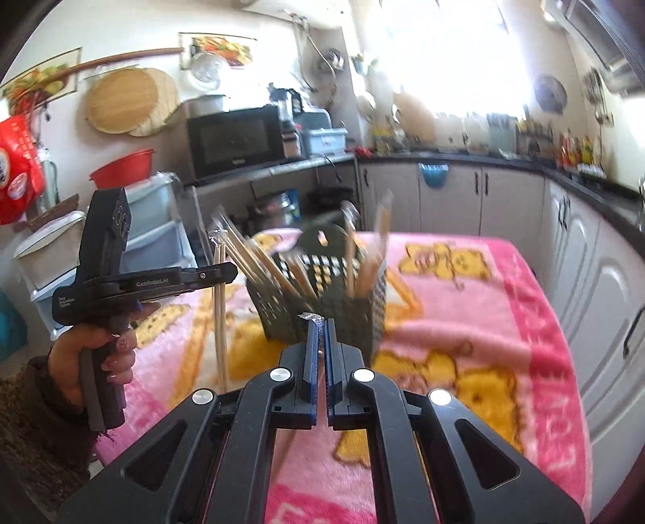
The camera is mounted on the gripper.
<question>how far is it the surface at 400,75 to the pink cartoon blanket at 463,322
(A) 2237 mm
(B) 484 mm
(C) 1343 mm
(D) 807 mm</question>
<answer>(A)</answer>
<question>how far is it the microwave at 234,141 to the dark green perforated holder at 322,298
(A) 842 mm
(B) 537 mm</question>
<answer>(A)</answer>
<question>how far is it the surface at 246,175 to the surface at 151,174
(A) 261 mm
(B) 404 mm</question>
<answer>(B)</answer>
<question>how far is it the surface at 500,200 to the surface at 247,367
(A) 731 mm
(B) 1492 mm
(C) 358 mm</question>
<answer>(B)</answer>
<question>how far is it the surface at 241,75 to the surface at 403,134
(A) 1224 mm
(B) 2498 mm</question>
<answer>(A)</answer>
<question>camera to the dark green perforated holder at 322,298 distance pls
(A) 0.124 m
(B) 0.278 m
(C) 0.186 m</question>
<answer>(B)</answer>
